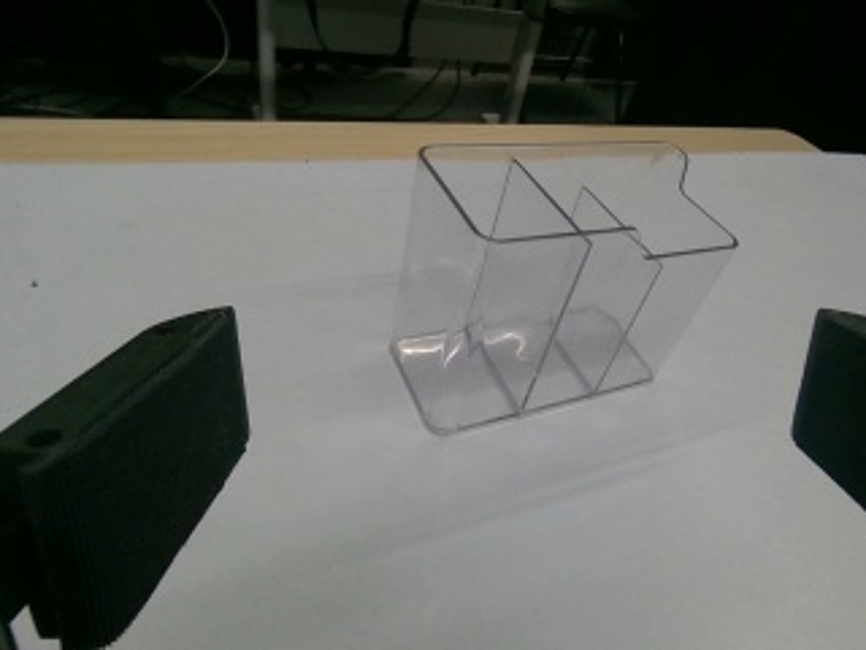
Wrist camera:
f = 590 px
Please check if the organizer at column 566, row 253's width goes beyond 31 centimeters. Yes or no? No.
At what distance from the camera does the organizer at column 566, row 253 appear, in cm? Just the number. 19.7
